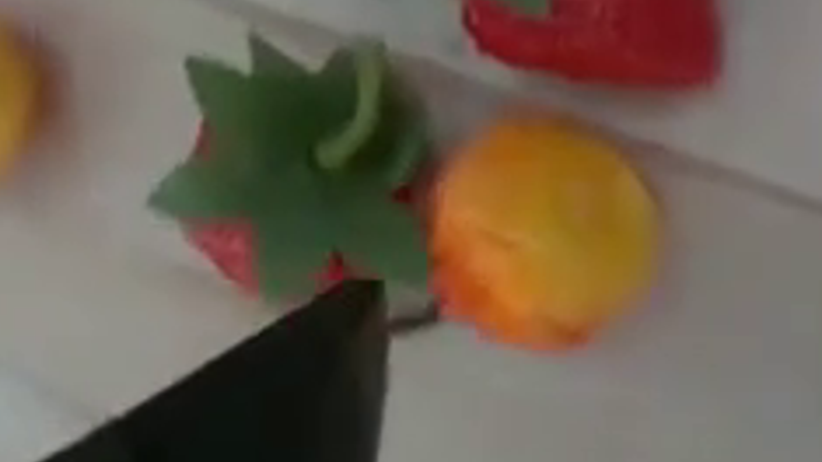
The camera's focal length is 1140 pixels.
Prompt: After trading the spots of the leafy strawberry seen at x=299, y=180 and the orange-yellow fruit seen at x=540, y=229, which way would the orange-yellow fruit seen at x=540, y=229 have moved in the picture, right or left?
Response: Left.

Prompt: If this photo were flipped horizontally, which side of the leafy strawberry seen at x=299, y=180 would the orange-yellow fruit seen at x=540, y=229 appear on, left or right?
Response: Left.

